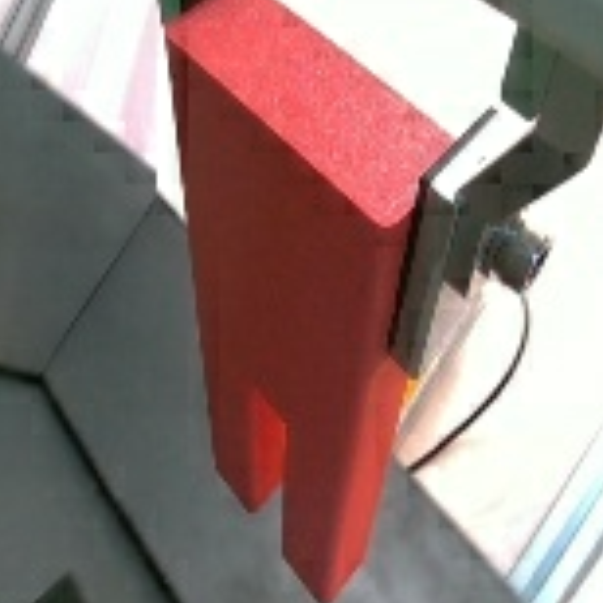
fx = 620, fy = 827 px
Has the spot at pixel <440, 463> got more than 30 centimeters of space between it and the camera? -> yes
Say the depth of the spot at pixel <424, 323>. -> approximately 11.1 centimeters
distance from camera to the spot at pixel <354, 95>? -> approximately 11.7 centimeters
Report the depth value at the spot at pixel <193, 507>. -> approximately 46.8 centimeters
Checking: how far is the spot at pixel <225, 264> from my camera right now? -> approximately 14.5 centimeters
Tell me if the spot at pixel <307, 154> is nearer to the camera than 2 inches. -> no
